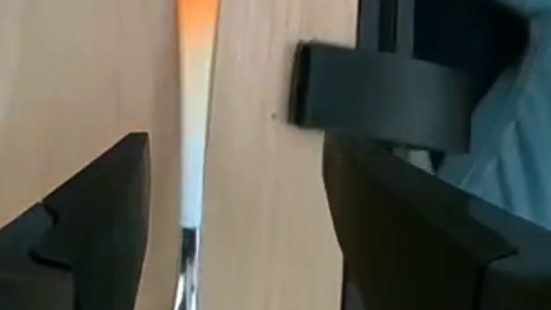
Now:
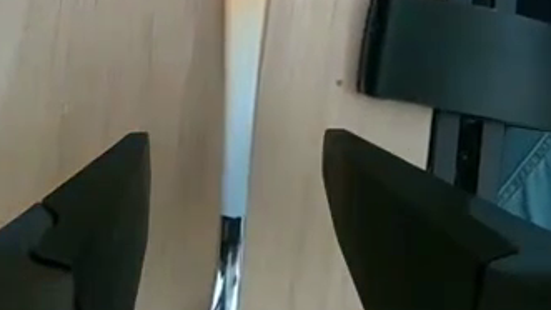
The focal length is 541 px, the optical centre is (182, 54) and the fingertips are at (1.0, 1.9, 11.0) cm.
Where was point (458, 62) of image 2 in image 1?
[369, 98]
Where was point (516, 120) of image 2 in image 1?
[421, 143]
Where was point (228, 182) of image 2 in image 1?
[186, 198]
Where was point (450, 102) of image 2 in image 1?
[365, 130]
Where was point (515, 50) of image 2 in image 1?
[415, 87]
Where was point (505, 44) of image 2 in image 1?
[407, 82]
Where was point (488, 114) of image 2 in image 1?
[398, 138]
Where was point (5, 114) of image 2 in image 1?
[2, 146]
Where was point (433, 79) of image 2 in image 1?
[351, 111]
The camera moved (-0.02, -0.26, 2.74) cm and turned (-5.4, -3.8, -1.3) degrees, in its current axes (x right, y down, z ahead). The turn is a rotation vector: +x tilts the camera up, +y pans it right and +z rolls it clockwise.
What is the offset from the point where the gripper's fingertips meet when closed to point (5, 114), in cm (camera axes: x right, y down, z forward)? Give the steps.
In image 1: (2, 146)
Lens distortion: small
Corrected for the turn = (2, 146) rotated by (5.4, 3.8, 1.3) degrees = (41, 89)
Shift in x = 41 - 5 = 36 px
Pixels from centre = 41 - 182 = -141 px
Depth = (focal length * move right - pixels from centre * move ahead) / shift = (541 * (-0.02) - (-141) * 2.74) / 36 = (-10.82 - (-386.34)) / 36 = 375.52 / 36 = 10.4 cm
Right of the camera = (x - centre x) * depth / focal length = (5 - 182) * 10.4 / 541 = -3.4 cm
Down from the camera = (y - centre y) * depth / focal length = (114 - 54) * 10.4 / 541 = 1.2 cm
Offset = (right, down, depth) - fingertips = (-3.4, 1.2, 10.4) - (1.0, 1.9, 11.0) = (-4.4, -0.7, -0.6) cm
Would closing now pinch that exact spot? maybe
